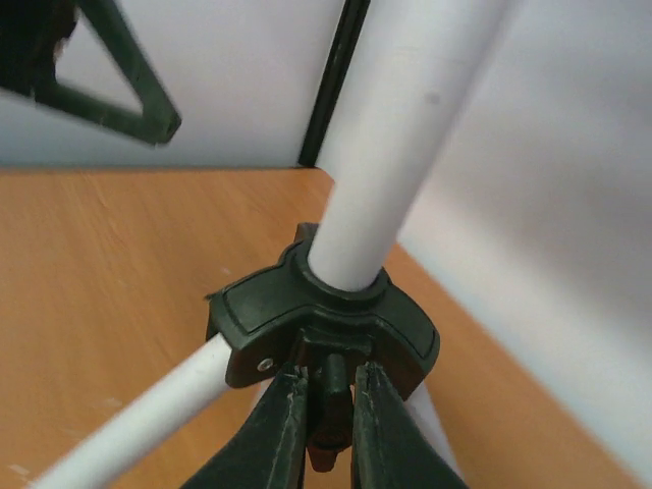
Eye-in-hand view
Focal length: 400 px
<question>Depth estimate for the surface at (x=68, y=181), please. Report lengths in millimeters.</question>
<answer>around 484 mm</answer>
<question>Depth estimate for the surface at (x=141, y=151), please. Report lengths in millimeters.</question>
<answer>around 634 mm</answer>
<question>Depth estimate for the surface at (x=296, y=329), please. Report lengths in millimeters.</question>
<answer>around 97 mm</answer>
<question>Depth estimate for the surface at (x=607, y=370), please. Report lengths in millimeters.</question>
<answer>around 421 mm</answer>
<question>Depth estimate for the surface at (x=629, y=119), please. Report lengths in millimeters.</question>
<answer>around 384 mm</answer>
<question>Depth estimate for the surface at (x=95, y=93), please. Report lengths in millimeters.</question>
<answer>around 547 mm</answer>
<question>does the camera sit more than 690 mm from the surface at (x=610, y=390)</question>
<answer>no</answer>
